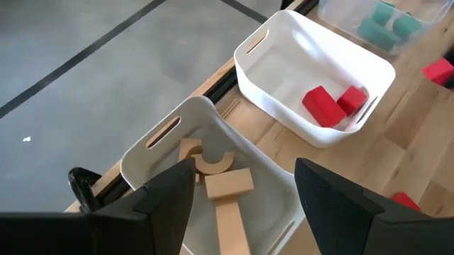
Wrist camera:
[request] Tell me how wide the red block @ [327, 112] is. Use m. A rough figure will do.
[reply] 0.04 meters
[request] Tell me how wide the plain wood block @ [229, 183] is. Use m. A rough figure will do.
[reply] 0.03 meters
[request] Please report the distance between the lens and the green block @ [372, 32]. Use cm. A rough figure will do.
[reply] 42 centimeters
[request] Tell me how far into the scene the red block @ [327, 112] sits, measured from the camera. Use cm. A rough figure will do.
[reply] 35 centimeters
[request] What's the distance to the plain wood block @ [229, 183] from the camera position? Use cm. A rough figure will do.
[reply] 31 centimeters
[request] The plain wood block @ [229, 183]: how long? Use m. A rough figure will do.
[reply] 0.06 meters
